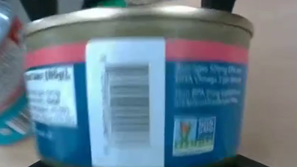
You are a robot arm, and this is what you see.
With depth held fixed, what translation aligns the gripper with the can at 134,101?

left 0.6 cm, up 3.7 cm

